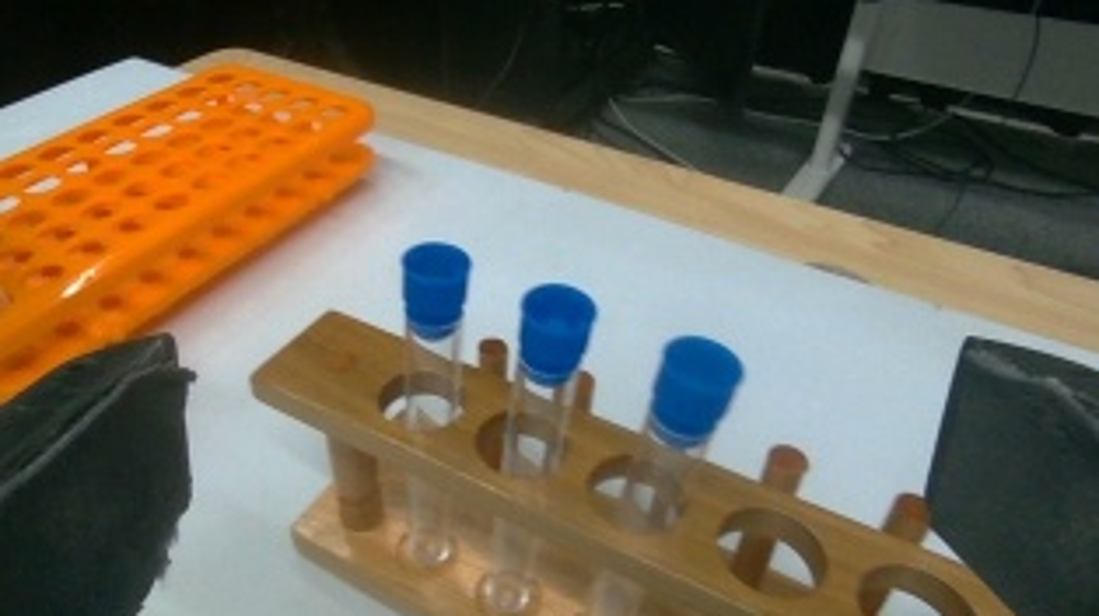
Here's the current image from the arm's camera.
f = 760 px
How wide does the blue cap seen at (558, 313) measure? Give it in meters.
0.013 m
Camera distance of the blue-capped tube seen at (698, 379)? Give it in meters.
0.147 m
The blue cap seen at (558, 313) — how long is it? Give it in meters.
0.022 m
